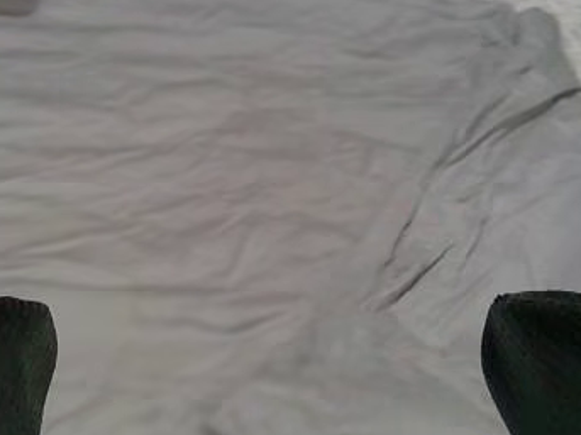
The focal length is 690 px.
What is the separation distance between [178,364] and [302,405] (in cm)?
12.4

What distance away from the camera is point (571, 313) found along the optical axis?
87 millimetres

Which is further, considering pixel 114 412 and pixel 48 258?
pixel 48 258

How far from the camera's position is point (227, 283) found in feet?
1.546

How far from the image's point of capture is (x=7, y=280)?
0.474 m

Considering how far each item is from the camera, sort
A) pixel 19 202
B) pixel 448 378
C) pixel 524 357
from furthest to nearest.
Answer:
1. pixel 19 202
2. pixel 448 378
3. pixel 524 357

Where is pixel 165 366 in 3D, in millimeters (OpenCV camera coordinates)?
(-76, 91, 409)

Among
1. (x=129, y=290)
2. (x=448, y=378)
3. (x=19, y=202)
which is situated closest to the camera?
(x=448, y=378)

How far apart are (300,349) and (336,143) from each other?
24.6 cm

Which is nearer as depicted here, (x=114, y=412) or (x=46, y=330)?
(x=46, y=330)

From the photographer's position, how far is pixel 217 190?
0.562m

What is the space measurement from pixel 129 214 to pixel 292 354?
0.201 metres

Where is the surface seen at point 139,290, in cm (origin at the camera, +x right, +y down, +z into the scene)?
(-10.4, 5.0, 46.7)

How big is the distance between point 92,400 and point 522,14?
60.5cm

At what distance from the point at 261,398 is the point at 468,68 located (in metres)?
0.475

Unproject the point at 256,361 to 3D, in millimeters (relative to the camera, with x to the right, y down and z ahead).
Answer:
(-21, 87, 410)

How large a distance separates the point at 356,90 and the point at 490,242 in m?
0.270

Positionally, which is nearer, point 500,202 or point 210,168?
point 500,202

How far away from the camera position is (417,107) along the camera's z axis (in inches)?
25.39

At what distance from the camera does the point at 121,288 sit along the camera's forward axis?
467 millimetres

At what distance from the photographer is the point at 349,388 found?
13.05 inches

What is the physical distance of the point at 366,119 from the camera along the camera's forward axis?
0.636 metres

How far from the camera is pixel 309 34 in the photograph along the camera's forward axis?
2.543ft
